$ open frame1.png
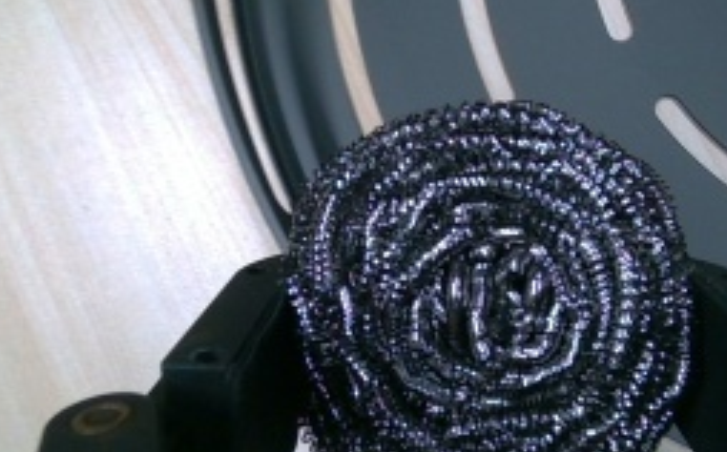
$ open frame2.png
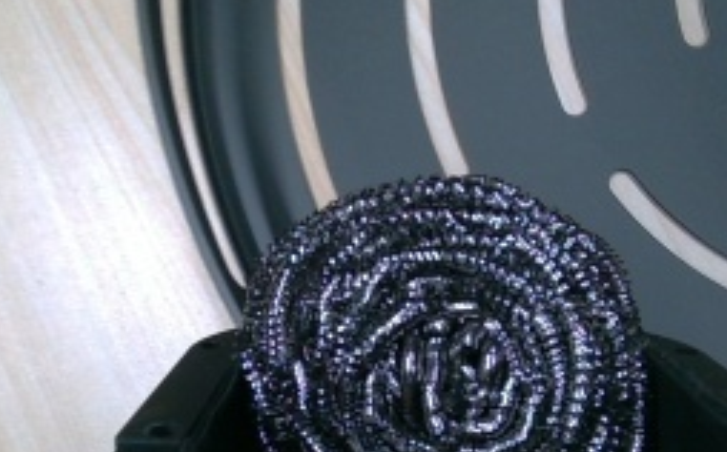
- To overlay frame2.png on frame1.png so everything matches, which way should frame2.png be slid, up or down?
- up
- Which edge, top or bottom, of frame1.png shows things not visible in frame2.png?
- bottom
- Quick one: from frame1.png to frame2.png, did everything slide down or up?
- down
